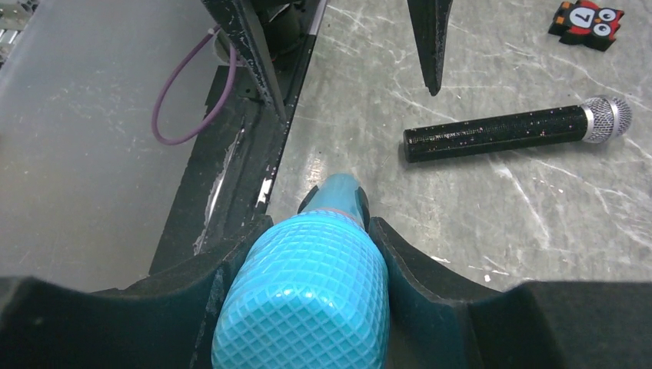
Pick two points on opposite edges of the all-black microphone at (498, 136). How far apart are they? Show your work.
Real size ≈ 22.8 cm
Edges: (405, 153), (631, 114)
Apparent size = √((631 − 405)² + (153 − 114)²) = 229 px
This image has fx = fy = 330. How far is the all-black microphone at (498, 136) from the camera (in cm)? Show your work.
Distance from the camera = focal length × real size / apparent size = 330 × 22.8 / 229 = 32.9 cm
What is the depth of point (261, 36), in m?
0.179
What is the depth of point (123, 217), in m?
0.421
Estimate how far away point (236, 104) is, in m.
0.450
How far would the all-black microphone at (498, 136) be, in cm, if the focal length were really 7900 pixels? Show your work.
Distance from the camera = focal length × real size / apparent size = 7900 × 22.8 / 229 = 786.6 cm
